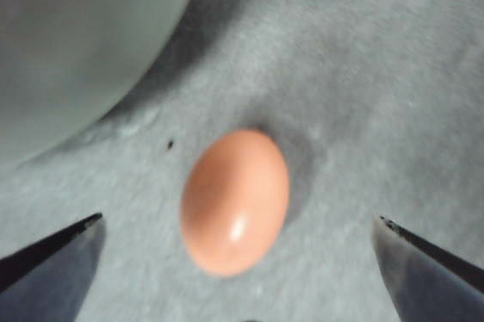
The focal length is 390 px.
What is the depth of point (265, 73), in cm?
18.1
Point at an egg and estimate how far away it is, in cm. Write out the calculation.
Position in the image: (236, 201)
Endpoints: (201, 269), (268, 136)
Apparent size = sqrt((268 - 201)**2 + (269 - 136)**2) = 149 px
Physical size ~ 6.0 cm
Distance = focal length * physical size / apparent size = 390 * 6.0 / 149 = 15.7 cm
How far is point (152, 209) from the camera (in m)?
0.186
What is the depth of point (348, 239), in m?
0.174
